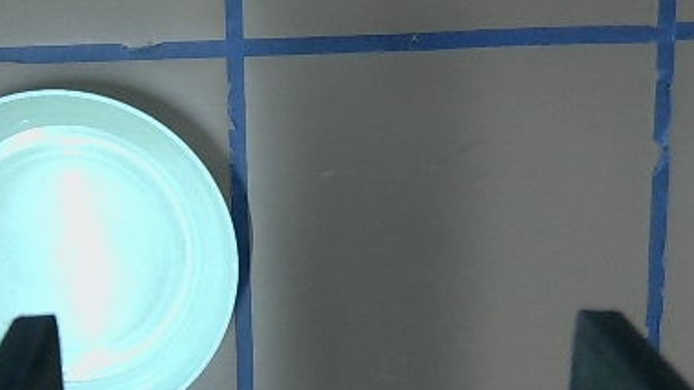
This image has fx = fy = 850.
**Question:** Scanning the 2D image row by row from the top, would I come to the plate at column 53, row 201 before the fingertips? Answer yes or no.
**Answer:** Yes.

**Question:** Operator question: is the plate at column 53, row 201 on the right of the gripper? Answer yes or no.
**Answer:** no

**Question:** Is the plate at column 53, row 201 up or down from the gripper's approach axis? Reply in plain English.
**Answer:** It's down in the gripper's frame.

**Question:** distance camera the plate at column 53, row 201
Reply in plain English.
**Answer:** I'd estimate 48.2 cm.

